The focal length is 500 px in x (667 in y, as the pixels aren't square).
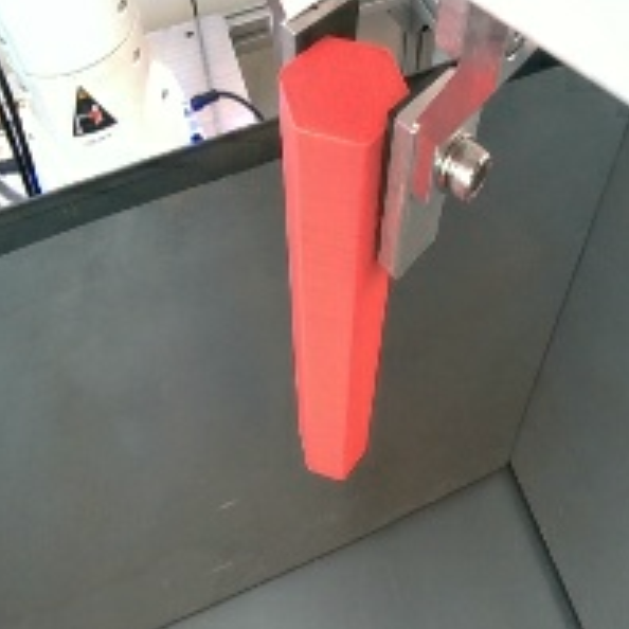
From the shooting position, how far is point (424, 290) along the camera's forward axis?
33.7 centimetres

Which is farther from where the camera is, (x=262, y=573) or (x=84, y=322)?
(x=262, y=573)

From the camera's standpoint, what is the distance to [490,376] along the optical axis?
358mm

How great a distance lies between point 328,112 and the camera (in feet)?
0.389

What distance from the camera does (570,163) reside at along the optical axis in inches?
13.18

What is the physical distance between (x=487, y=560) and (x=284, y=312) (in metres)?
0.197

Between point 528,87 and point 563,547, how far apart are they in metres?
0.233

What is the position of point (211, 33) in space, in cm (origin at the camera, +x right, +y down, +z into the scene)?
(-13.8, -28.3, 66.1)

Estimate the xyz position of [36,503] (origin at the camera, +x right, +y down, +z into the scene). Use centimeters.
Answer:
(-17.2, 8.8, 31.2)

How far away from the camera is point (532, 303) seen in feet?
1.164

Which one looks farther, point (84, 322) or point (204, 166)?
point (204, 166)

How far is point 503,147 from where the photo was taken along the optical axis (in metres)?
0.319

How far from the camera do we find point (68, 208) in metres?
0.312

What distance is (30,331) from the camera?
29.7 cm

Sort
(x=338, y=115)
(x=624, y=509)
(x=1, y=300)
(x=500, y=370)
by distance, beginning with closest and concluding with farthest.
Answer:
(x=338, y=115) → (x=1, y=300) → (x=624, y=509) → (x=500, y=370)

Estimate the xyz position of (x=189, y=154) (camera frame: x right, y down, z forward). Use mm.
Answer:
(-86, -83, 341)

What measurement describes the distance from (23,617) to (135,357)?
0.146m

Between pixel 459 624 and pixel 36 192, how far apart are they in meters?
0.413

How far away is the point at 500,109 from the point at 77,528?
0.335 metres

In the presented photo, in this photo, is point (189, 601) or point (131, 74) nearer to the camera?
point (189, 601)

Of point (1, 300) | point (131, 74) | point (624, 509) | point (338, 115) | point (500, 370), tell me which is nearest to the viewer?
point (338, 115)

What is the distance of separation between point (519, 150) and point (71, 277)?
0.946 feet

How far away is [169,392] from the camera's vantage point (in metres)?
0.318
